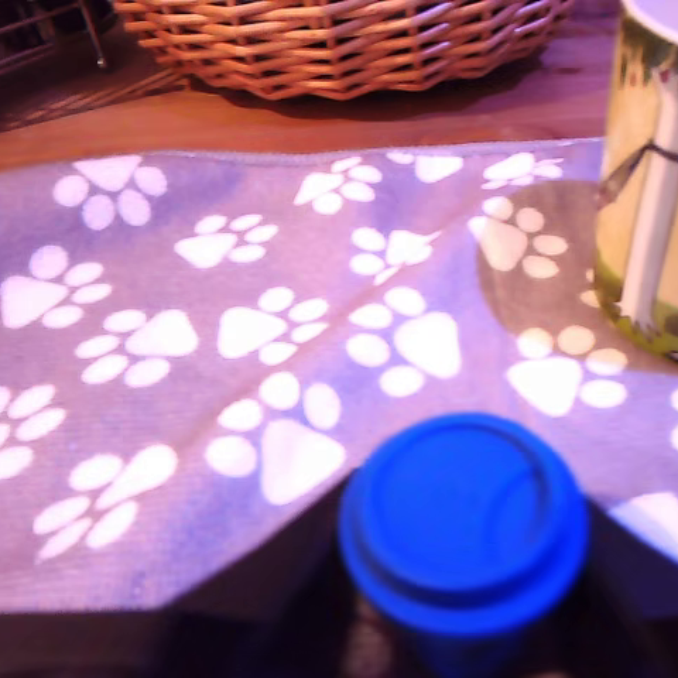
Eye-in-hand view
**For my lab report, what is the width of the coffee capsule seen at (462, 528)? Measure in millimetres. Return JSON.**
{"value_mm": 34}

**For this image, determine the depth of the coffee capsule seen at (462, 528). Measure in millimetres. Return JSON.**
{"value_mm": 90}

